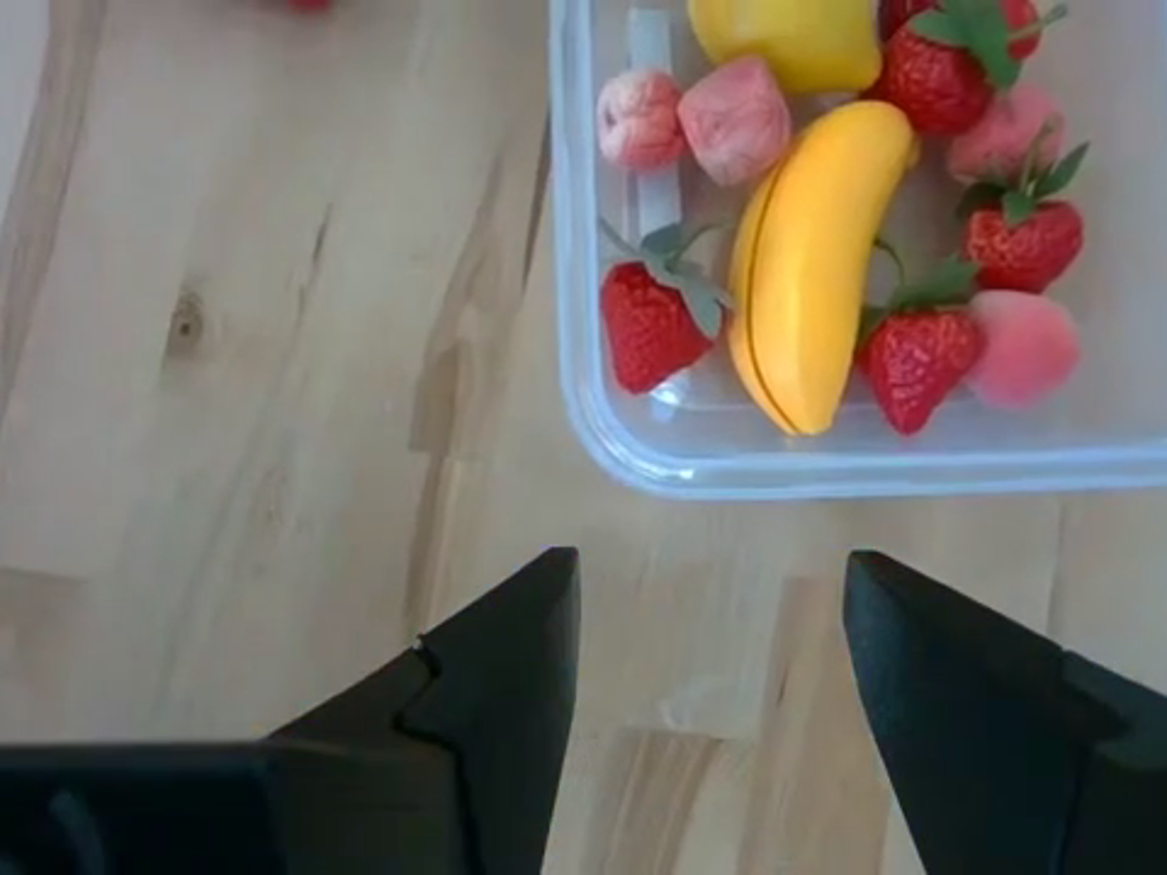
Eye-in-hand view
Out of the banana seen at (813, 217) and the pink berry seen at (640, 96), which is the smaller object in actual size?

pink berry

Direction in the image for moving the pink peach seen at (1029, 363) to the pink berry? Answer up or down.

up

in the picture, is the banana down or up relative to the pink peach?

up

